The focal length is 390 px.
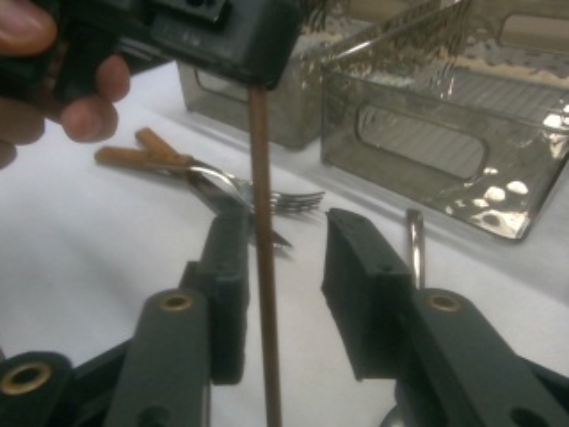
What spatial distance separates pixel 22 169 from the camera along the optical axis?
31.6 cm

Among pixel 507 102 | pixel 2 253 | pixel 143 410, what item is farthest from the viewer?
pixel 507 102

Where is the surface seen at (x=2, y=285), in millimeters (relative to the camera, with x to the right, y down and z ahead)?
(-172, 44, 221)

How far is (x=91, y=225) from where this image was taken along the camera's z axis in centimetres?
26.1

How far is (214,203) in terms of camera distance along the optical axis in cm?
27.2

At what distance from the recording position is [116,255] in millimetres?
239

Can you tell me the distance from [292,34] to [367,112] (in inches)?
6.12

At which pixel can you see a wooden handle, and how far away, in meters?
(136,155), 0.306 meters

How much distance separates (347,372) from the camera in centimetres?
18.1

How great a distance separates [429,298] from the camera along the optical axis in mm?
72

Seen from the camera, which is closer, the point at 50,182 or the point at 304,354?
the point at 304,354

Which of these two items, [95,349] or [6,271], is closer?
[95,349]

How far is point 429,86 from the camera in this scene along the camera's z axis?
0.41 meters

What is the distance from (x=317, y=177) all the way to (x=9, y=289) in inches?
8.65

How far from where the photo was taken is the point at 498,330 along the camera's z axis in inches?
7.78

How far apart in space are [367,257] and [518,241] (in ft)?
0.65

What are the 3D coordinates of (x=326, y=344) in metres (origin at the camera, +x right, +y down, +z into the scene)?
(0.020, 0.064, 0.192)

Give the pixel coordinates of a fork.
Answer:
[278,196]

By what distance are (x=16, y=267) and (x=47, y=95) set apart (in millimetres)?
142
